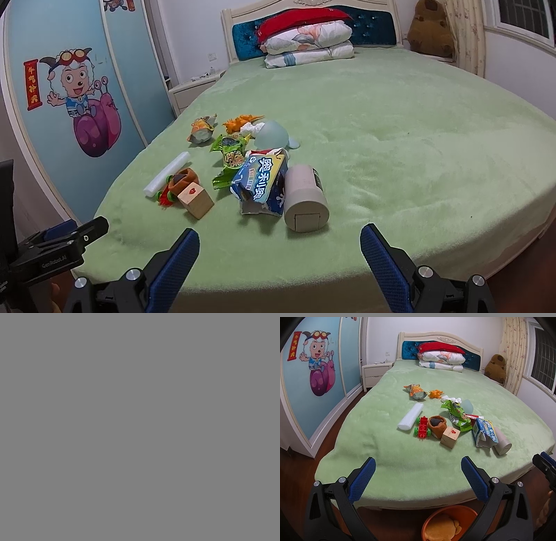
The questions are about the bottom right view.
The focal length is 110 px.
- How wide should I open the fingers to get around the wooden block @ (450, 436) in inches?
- About 1.4 inches.
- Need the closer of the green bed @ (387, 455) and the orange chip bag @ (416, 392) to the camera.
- The green bed.
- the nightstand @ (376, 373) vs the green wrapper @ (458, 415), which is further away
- The nightstand.
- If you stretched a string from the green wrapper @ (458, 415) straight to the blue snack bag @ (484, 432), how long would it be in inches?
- About 3.9 inches.
